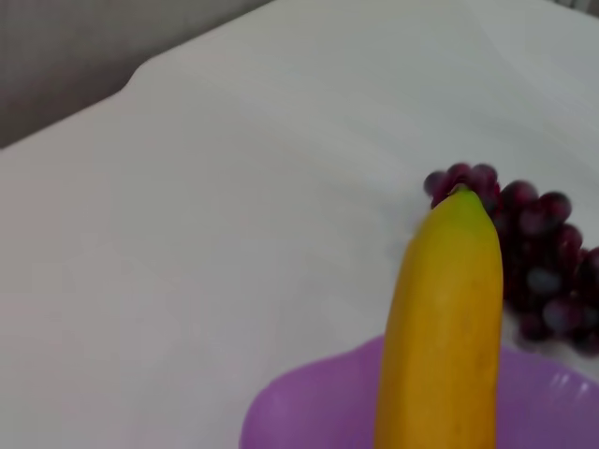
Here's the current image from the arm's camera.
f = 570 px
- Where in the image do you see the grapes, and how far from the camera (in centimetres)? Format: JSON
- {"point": [538, 253], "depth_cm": 30.4}
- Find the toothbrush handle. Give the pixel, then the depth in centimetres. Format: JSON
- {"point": null, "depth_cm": null}
